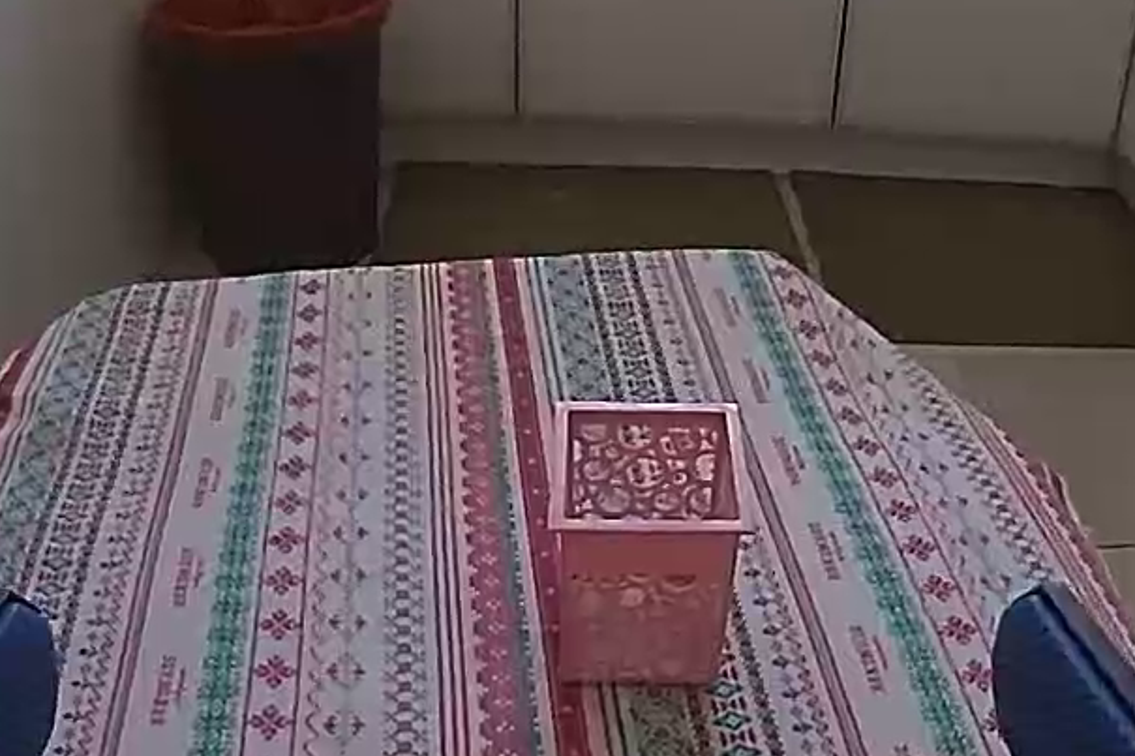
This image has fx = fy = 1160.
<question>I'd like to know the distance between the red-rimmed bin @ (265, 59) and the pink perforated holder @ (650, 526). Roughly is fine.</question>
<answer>Close to 837 millimetres.</answer>
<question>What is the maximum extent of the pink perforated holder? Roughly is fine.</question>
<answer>Looks like 120 millimetres.</answer>
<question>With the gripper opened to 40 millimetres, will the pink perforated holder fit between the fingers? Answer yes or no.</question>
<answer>no</answer>
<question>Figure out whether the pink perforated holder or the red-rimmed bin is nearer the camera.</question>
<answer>The pink perforated holder is the nearer one.</answer>
